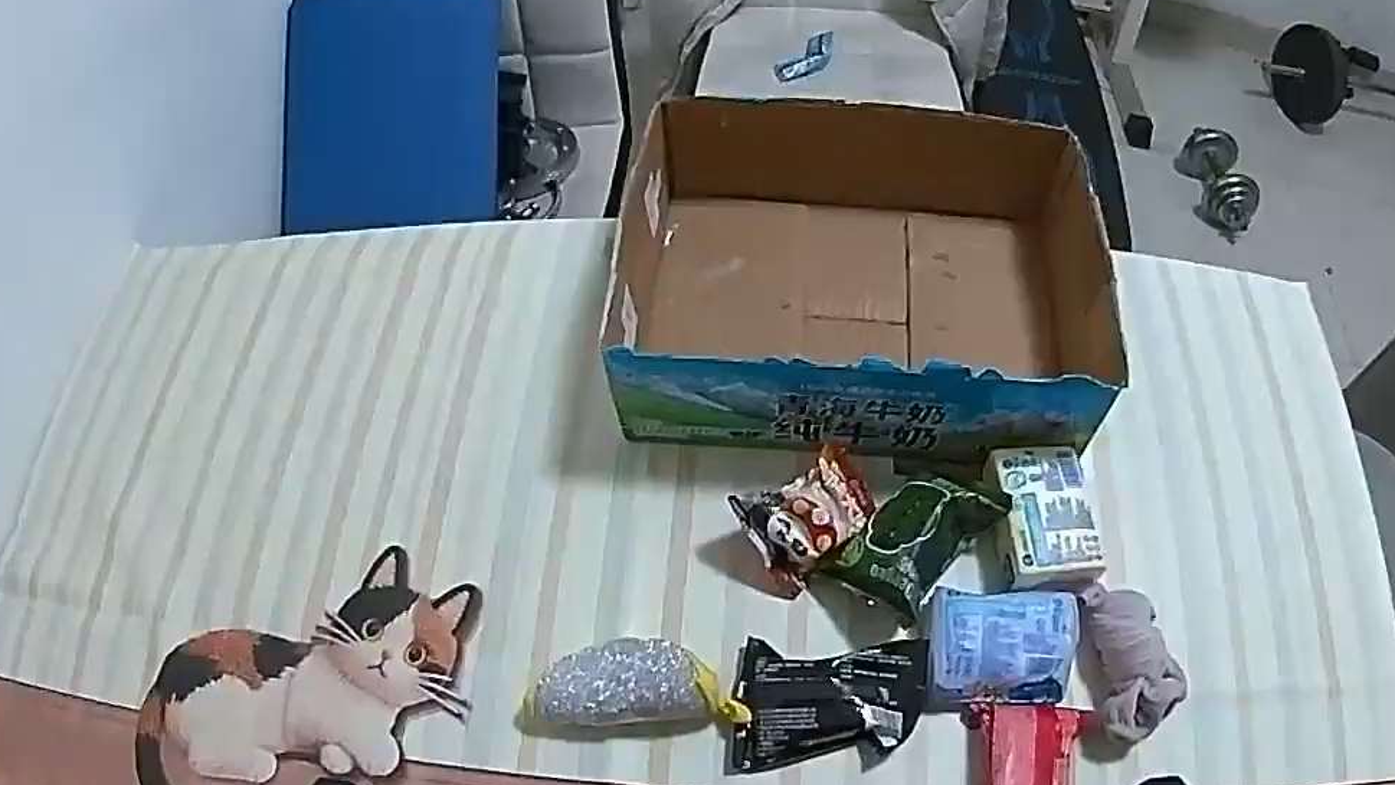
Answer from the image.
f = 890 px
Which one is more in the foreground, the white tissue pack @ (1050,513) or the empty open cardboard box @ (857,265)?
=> The white tissue pack.
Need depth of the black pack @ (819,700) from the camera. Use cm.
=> 52.8 centimetres.
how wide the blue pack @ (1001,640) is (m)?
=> 0.064 metres.
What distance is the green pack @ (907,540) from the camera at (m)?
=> 0.544 metres.
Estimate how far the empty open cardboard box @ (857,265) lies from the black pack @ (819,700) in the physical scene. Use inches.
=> 14.0 inches.
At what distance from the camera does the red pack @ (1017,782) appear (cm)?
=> 49.5 centimetres.
